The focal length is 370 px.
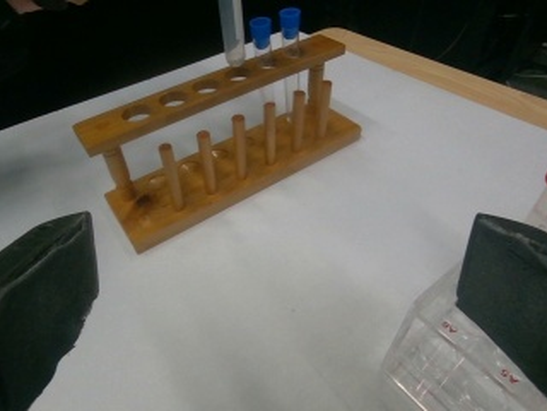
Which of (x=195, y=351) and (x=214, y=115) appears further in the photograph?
(x=214, y=115)

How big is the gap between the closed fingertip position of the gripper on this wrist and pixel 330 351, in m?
0.14

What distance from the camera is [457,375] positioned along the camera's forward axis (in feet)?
0.69

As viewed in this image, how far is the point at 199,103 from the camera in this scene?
27.5 cm

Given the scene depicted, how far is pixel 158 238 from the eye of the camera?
0.28 metres

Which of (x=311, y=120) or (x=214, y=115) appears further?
(x=214, y=115)

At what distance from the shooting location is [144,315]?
0.24 m

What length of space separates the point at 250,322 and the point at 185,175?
0.14 metres

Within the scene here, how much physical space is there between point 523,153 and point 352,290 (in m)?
0.23

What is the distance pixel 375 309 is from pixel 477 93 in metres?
0.36

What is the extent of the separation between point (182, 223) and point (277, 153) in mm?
111

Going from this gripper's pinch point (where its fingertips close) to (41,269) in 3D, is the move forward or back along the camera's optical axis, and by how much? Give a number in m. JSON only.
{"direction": "back", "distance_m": 0.051}

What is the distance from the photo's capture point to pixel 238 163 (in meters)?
0.30

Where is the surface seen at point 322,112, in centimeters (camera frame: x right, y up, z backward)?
(4.2, 8.3, -33.5)

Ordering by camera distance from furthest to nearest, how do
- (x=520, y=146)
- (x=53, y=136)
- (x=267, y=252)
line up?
(x=53, y=136)
(x=520, y=146)
(x=267, y=252)

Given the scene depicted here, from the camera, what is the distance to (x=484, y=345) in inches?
6.27

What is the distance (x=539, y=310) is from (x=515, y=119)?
396mm

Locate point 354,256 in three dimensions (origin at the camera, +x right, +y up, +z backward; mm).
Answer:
(58, -37, -278)

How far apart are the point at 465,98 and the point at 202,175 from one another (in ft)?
1.13

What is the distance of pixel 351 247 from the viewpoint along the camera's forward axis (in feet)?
0.93

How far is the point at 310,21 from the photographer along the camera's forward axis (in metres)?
1.47

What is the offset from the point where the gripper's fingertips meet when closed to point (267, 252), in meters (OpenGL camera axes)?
(-0.003, -0.029, -0.168)

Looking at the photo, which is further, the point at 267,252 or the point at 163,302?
the point at 267,252

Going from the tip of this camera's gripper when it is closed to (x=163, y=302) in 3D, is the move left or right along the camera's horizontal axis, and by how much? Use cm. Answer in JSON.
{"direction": "left", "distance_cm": 7.4}

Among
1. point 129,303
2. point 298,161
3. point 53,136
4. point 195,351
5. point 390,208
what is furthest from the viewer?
point 53,136

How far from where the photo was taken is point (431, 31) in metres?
1.39

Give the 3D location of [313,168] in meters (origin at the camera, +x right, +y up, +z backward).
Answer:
(0.036, 0.034, -0.349)
